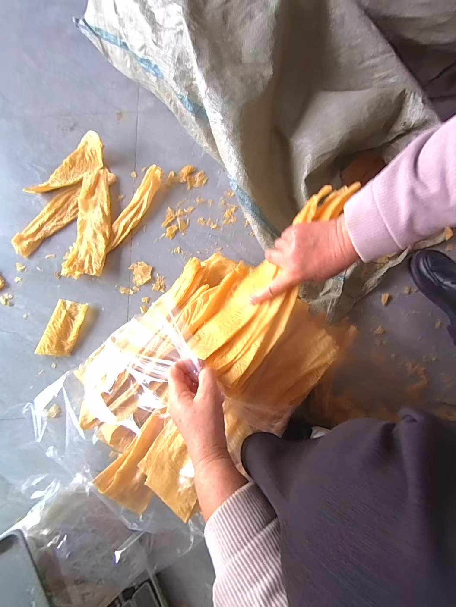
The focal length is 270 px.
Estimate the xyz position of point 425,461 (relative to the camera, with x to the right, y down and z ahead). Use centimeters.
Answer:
(9.8, 7.9, 13.6)

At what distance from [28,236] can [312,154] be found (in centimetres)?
67.0

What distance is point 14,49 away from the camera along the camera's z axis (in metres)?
0.84

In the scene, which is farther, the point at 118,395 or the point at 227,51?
the point at 227,51

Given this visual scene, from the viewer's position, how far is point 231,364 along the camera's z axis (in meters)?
0.39

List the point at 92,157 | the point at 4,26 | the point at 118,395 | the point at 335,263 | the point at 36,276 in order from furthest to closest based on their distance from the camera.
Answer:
the point at 4,26
the point at 92,157
the point at 36,276
the point at 118,395
the point at 335,263

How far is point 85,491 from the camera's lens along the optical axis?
1.525ft

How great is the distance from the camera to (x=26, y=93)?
0.80 meters

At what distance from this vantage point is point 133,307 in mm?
617

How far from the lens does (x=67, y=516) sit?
1.444 feet

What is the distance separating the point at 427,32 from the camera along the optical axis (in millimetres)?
626

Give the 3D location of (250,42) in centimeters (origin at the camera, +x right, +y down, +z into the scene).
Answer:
(4.3, -50.5, 53.0)

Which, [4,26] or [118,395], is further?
[4,26]

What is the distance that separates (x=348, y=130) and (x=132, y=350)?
1.963 feet

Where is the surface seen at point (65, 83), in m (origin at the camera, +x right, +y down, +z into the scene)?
(-0.479, -0.649, 0.807)

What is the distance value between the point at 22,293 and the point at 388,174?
0.73 meters

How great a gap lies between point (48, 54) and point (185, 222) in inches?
28.97

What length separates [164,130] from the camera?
0.77 m

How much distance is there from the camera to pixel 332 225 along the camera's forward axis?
1.123 ft

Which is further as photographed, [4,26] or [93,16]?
[4,26]

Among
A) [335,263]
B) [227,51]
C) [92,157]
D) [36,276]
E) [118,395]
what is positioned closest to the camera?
[335,263]

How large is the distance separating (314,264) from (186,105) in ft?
1.63

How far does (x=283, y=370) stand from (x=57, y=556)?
44.5 centimetres
